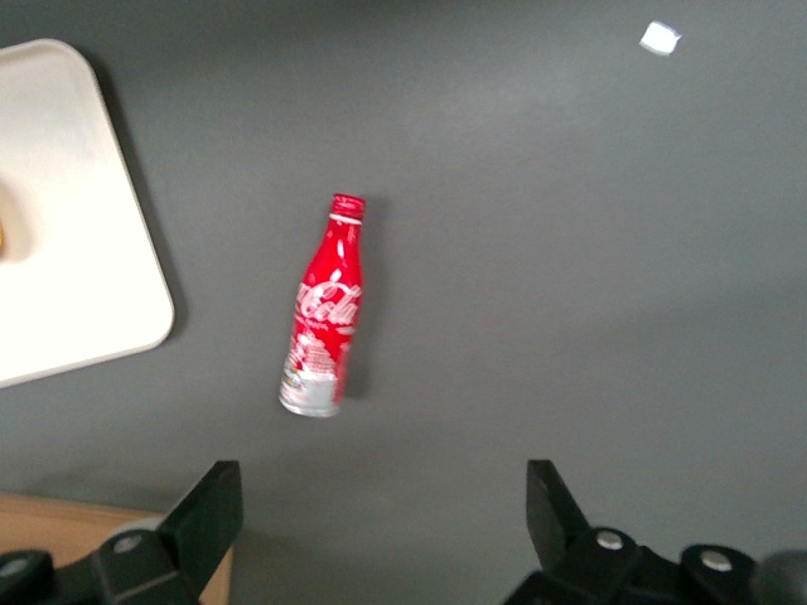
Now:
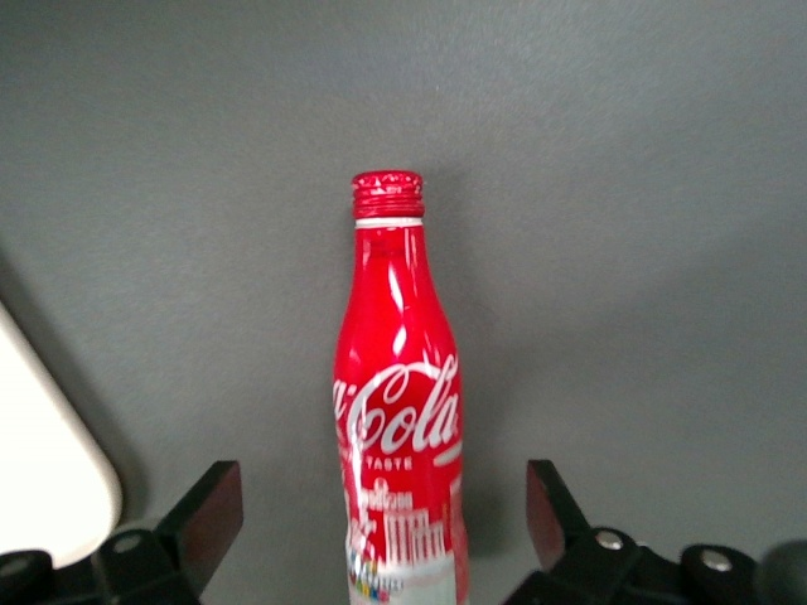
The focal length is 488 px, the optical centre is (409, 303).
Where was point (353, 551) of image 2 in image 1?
[289, 363]
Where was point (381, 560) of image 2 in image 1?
[302, 369]
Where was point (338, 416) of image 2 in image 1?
[298, 299]
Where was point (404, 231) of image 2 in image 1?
[350, 225]
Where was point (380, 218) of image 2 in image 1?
[341, 216]
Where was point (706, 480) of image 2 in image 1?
[470, 384]
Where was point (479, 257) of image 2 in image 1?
[386, 246]
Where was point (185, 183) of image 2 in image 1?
[250, 170]
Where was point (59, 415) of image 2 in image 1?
[154, 269]
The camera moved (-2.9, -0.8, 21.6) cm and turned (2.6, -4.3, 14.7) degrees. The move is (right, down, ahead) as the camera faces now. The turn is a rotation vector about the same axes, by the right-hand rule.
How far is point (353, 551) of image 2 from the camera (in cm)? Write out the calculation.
In image 1: (289, 363)
Lens distortion: small
Without the rotation = (289, 363) rotated by (-2.6, 4.3, -14.7) degrees = (348, 408)
Parallax in y = 408 − 551 = -143 px
Pixels from centre = 408 − 303 = 105 px
Depth = (focal length × move down − pixels from centre × move ahead) ÷ parallax = (488 × (-0.8) − 105 × 21.6) ÷ (-143) = (-390.4 − 2268) ÷ (-143) = -2658.4 ÷ (-143) = 18.6 cm
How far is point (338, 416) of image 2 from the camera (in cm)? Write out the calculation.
In image 1: (298, 299)
Lens distortion: small
Without the rotation = (298, 299) rotated by (-2.6, 4.3, -14.7) degrees = (341, 344)
Parallax in y = 344 − 416 = -72 px
Pixels from centre = 344 − 303 = 41 px
Depth = (focal length × move down − pixels from centre × move ahead) ÷ parallax = (488 × (-0.8) − 41 × 21.6) ÷ (-72) = (-390.4 − 885.6) ÷ (-72) = -1276 ÷ (-72) = 17.7 cm
